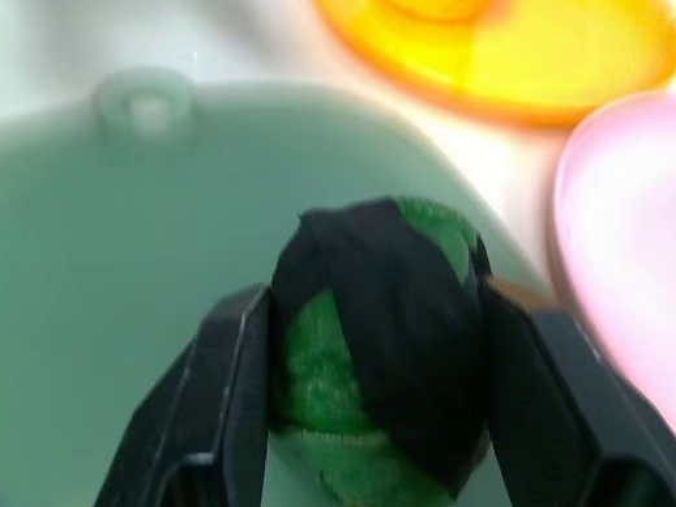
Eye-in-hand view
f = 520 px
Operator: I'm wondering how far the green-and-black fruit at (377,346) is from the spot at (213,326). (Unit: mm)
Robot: approx. 26 mm
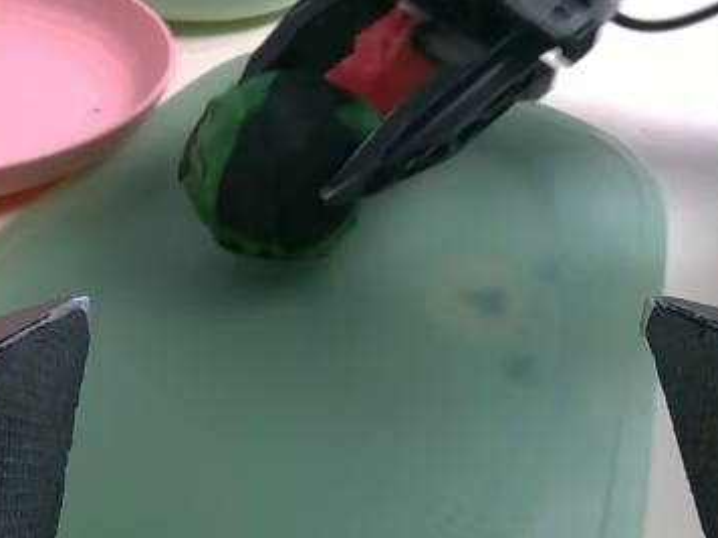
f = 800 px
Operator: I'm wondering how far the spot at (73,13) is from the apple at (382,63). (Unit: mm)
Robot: approx. 165 mm
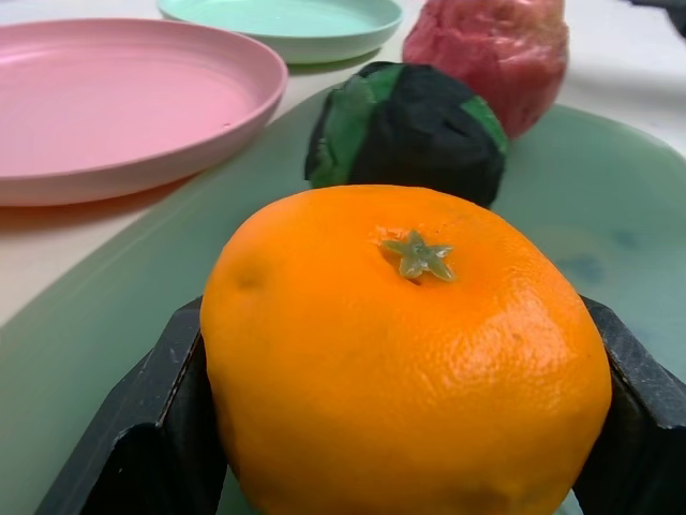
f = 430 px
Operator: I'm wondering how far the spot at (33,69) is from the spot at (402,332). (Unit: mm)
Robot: approx. 283 mm
